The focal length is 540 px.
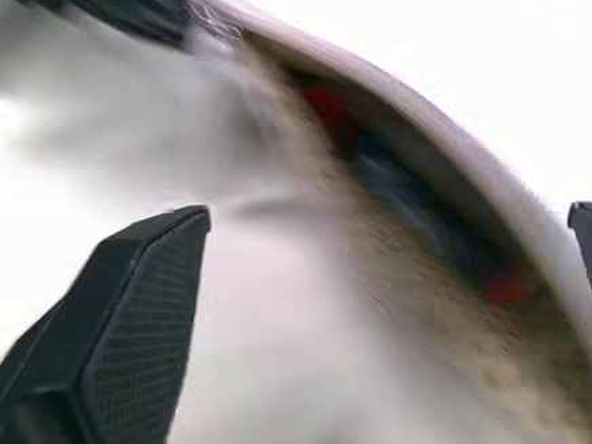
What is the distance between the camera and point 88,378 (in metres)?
0.06

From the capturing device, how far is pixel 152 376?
7.6cm

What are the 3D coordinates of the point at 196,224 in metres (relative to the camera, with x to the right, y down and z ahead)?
(-0.017, 0.000, 0.097)

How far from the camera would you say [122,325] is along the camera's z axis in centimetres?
6.8

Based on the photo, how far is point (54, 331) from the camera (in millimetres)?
65

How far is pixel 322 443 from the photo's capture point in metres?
0.16

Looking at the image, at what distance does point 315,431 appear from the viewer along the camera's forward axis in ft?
0.52

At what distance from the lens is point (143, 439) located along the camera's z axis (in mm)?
73

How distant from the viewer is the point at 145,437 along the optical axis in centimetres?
7.4

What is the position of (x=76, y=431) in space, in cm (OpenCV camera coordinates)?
(-2.3, 2.2, 6.1)

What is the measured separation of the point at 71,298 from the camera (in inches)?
2.70

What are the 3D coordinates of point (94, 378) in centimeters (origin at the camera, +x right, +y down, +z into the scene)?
(-2.2, 1.7, 6.2)
